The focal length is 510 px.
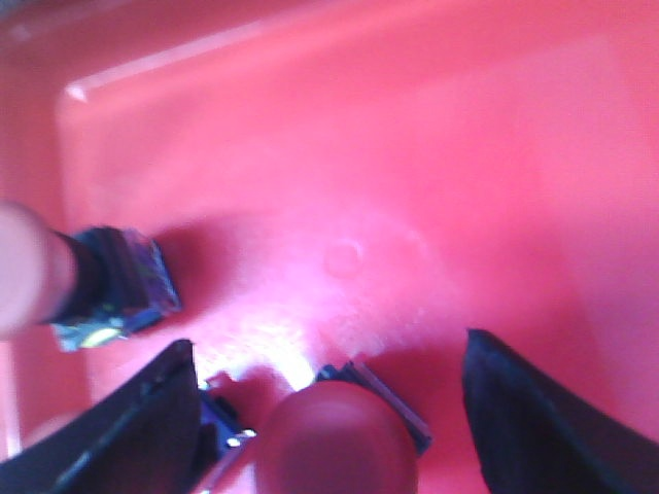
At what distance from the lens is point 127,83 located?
0.225 meters

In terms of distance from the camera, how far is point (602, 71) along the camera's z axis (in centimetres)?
18.9

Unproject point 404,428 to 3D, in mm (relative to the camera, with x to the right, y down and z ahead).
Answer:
(18, 45, 118)

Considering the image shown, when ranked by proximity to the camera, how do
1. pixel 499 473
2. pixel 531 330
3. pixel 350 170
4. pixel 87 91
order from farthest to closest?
pixel 87 91
pixel 350 170
pixel 531 330
pixel 499 473

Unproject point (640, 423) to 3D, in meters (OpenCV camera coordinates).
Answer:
(0.104, 0.062, 0.168)

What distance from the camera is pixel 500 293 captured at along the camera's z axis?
0.600ft

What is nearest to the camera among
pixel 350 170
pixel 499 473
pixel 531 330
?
pixel 499 473

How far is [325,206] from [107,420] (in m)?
0.132

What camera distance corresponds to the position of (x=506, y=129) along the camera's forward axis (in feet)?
0.630

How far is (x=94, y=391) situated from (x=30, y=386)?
24mm

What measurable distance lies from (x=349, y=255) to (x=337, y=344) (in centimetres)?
3.4

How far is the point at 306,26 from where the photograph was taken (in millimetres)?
213

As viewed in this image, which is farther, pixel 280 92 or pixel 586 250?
pixel 280 92

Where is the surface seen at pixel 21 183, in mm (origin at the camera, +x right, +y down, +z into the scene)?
(-125, -21, 209)

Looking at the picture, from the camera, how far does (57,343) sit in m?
0.199

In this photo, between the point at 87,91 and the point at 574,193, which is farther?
the point at 87,91

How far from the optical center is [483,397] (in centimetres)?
10.2

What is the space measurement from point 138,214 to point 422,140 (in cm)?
12.1

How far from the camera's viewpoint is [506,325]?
0.181 m

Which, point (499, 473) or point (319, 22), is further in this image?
point (319, 22)

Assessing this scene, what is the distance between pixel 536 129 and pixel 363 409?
0.130 metres

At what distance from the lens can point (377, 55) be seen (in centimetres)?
20.6

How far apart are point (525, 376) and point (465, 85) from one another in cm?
13.7
